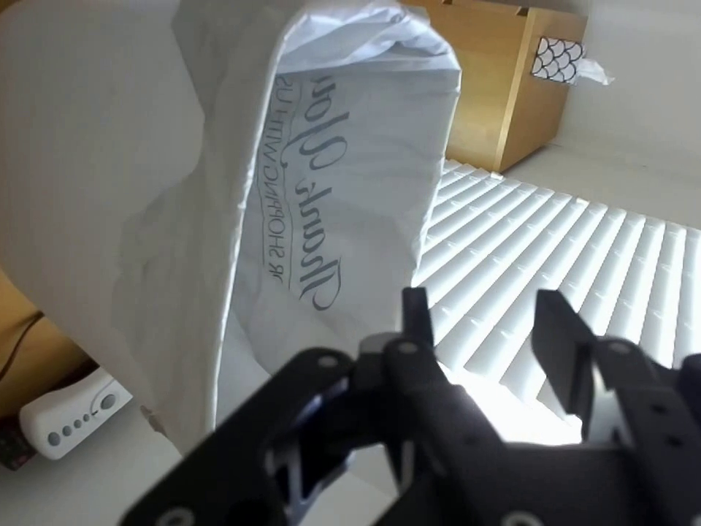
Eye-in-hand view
<question>Tell me if the spot at pixel <415, 204> is nearer to the camera than 890 mm.</question>
<answer>Yes</answer>
<question>Which is more close to camera, the spot at pixel <404, 326> or the spot at pixel <626, 370>?</question>
<answer>spot at pixel <626, 370></answer>
<question>Of the spot at pixel <226, 480> and the spot at pixel <14, 403>, is the latter farther from the camera?</question>
<answer>Yes</answer>
